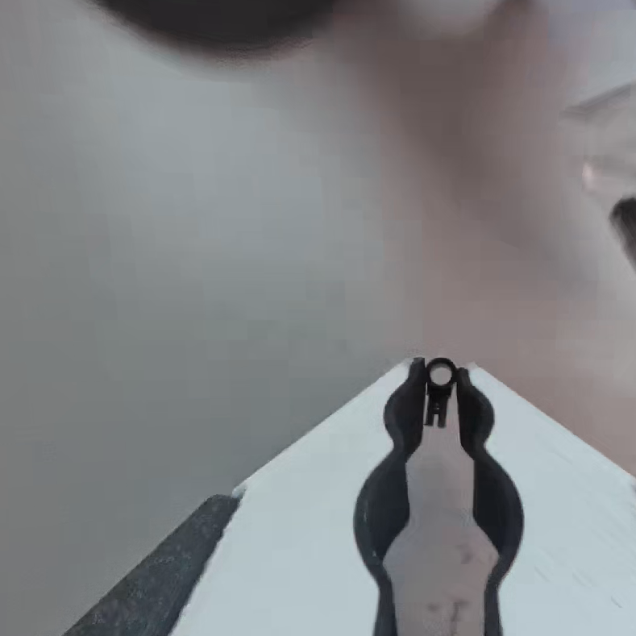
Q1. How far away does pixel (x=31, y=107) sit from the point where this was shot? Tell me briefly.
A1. Pixel (x=31, y=107) appears at a camera distance of 24.6cm.

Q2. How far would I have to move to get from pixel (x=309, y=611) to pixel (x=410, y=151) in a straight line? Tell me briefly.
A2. distance from pixel (x=309, y=611) to pixel (x=410, y=151) is roughly 17.4cm

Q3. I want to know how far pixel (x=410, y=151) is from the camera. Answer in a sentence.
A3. The distance between the camera and pixel (x=410, y=151) comes out to 22.1cm.

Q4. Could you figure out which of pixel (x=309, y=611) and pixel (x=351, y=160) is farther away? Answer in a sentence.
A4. Given pixel (x=309, y=611) and pixel (x=351, y=160), the farther one from the lens is pixel (x=351, y=160).

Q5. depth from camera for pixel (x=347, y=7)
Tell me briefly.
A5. Pixel (x=347, y=7) has a depth from the camera of 24.8cm.

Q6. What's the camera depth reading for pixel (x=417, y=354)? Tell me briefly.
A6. The distance between the lens and pixel (x=417, y=354) is 19.0cm.

